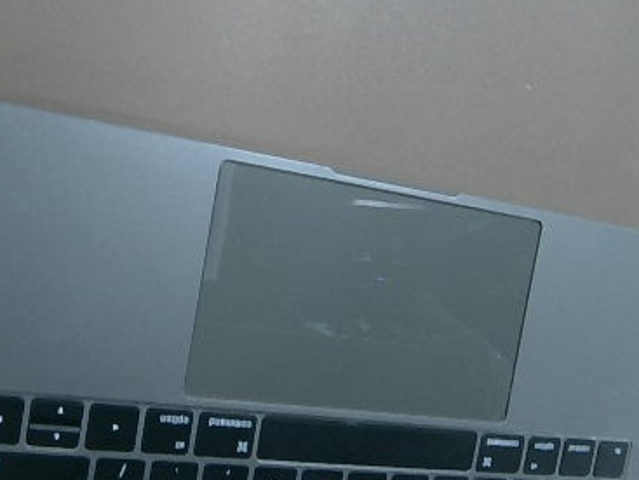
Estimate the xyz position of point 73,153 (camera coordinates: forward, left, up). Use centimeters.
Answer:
(26.5, 8.0, 2.8)

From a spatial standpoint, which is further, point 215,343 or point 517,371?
point 517,371

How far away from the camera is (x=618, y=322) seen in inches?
13.76

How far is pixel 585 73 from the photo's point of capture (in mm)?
337

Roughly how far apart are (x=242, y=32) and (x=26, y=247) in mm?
104

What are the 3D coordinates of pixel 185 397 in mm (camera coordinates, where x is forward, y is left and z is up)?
(284, 48, -56)

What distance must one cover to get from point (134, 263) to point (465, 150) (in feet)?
0.447

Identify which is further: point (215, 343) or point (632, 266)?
point (632, 266)

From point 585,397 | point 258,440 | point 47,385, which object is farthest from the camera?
point 585,397

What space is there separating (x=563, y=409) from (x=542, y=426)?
0.040 feet

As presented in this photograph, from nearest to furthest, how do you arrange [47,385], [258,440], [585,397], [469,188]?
1. [47,385]
2. [258,440]
3. [469,188]
4. [585,397]

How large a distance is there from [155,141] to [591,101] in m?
0.182

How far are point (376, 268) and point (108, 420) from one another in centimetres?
11.1

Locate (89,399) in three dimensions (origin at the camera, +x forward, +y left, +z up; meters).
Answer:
(0.273, 0.078, -0.054)

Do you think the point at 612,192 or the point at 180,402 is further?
the point at 612,192

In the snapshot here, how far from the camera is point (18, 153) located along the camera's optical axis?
26.0 centimetres

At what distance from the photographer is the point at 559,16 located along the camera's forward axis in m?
0.330

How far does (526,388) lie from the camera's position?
1.098ft

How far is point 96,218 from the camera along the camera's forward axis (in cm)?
26.9

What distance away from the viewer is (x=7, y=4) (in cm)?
26.0

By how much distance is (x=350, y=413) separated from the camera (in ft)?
1.008

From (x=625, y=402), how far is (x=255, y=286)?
18.0cm

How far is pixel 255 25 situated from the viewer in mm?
288
